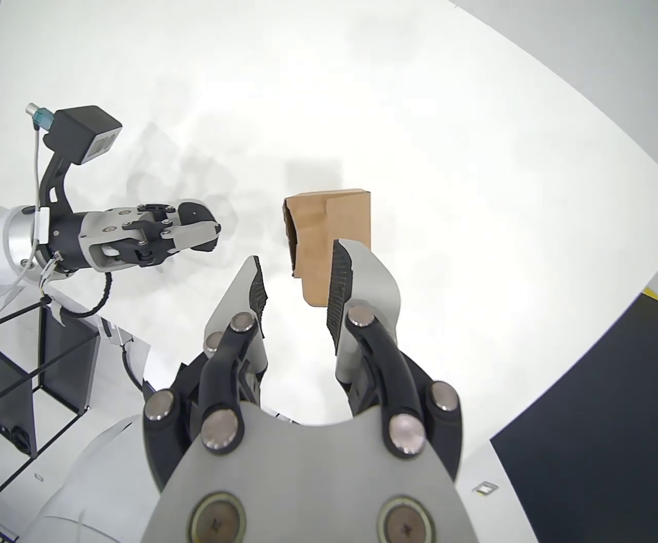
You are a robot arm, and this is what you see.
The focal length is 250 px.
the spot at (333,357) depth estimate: 38.6 cm
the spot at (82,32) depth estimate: 27.3 cm
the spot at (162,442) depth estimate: 6.1 cm
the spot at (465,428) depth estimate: 39.6 cm
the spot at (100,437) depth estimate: 40.1 cm
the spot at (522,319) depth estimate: 32.6 cm
